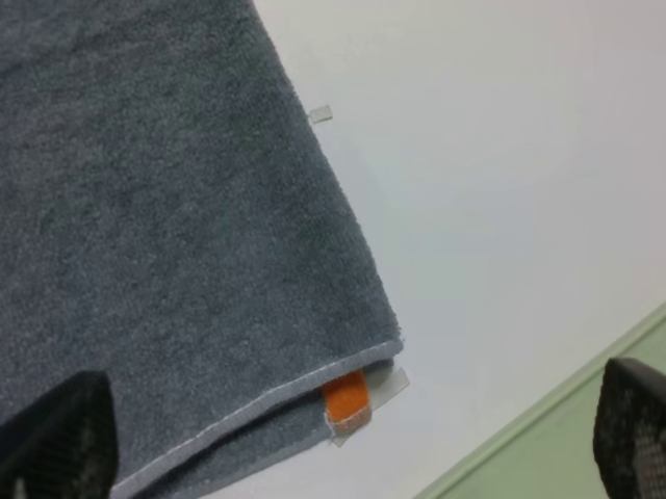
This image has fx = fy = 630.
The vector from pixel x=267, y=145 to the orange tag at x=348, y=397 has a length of 3.9 inches.
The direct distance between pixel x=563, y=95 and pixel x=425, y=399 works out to 5.8 inches.
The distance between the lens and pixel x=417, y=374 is 10.2 inches.
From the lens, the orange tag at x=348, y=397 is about 9.5 inches away.
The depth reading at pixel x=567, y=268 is 11.0 inches.
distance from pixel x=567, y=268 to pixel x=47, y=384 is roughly 8.4 inches
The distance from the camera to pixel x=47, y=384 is 8.4 inches.
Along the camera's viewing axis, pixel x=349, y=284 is 8.8 inches out.
